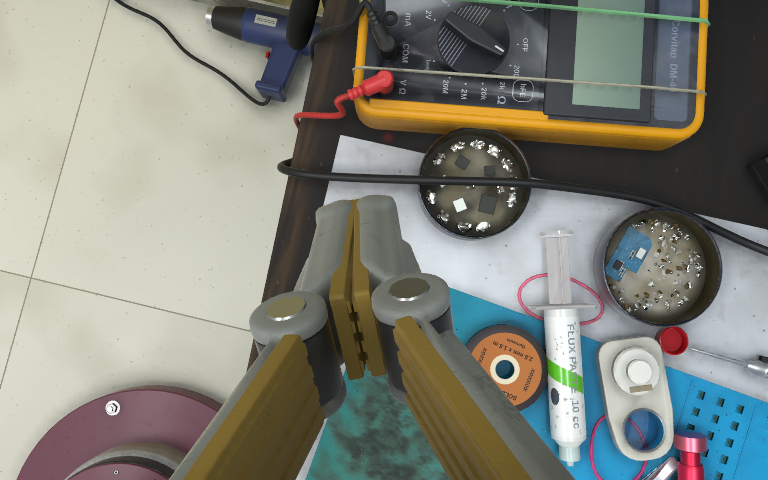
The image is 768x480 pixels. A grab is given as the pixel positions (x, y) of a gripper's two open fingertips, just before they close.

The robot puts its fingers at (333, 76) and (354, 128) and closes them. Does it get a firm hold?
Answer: Yes

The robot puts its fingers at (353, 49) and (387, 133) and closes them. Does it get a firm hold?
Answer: Yes

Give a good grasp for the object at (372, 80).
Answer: [[353, 68], [376, 120]]

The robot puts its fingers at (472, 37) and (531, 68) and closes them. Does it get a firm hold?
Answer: No

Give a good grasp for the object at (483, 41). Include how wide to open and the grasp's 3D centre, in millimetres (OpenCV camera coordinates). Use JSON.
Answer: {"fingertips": [[457, 64], [490, 15]], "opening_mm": 32, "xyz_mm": [48, -105, 306]}

